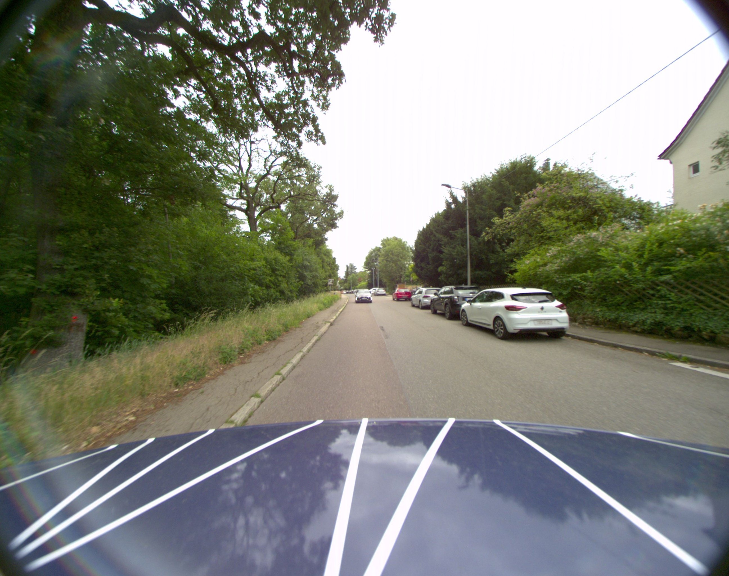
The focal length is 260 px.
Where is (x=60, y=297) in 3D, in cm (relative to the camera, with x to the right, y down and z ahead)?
(-624, 15, 524)

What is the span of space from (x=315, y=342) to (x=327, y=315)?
8.15 meters

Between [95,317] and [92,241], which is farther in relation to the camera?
[95,317]

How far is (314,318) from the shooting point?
1420 centimetres

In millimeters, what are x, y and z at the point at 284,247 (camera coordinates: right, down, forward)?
(-5905, -3100, 18483)

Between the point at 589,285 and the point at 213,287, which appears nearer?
the point at 589,285

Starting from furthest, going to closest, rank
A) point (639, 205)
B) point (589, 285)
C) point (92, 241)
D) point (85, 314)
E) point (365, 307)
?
1. point (365, 307)
2. point (639, 205)
3. point (589, 285)
4. point (85, 314)
5. point (92, 241)

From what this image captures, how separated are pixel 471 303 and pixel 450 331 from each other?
124 centimetres

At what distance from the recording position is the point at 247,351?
5.90 m

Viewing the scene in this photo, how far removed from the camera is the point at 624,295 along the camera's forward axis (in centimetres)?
728

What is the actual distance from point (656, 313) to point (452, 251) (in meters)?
12.0

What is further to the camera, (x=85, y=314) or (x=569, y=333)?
(x=569, y=333)

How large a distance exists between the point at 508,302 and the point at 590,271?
4.49 m

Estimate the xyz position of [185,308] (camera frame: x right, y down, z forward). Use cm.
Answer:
(-735, 72, 1043)

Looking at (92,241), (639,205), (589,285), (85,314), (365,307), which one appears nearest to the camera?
(92,241)

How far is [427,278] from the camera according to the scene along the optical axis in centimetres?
2403

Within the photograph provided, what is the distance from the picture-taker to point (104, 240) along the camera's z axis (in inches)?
221

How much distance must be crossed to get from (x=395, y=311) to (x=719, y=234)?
41.0 ft

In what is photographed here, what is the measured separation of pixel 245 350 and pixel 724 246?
11.0 m

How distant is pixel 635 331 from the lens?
6.68m

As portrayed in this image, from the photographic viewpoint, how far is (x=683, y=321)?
227 inches

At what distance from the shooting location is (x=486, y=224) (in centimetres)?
1615

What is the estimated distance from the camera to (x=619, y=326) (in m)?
7.07
